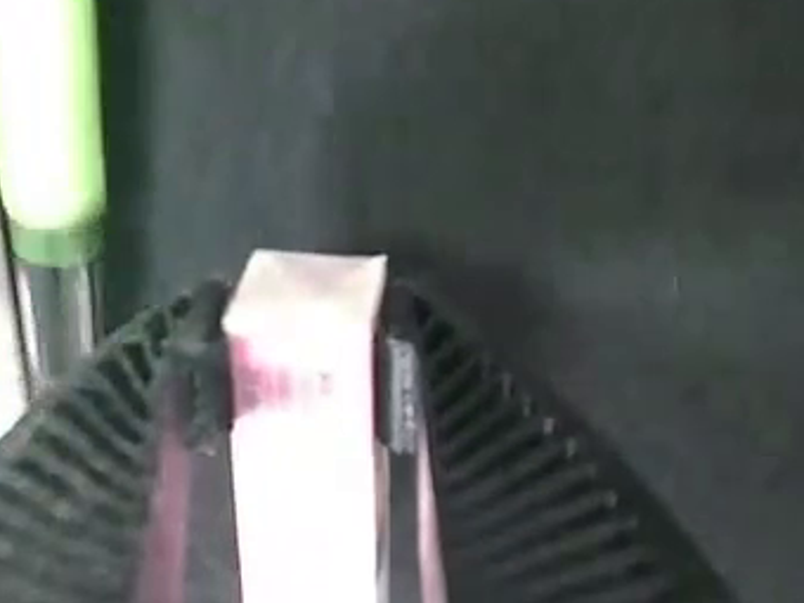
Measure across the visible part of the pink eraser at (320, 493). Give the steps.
Real size ≈ 1.9 cm
Edges: (234, 495), (386, 493)
Size in the image = √((386 - 234)² + (495 - 493)²) = 152 px
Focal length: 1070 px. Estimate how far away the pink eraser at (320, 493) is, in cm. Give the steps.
Depth = focal length × real size / size in the image = 1070 × 1.9 / 152 = 13.4 cm
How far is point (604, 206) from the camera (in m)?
0.138
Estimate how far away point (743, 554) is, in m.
0.169
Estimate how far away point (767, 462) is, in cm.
15.9
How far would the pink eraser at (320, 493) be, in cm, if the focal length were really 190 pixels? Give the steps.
Depth = focal length × real size / size in the image = 190 × 1.9 / 152 = 2.4 cm
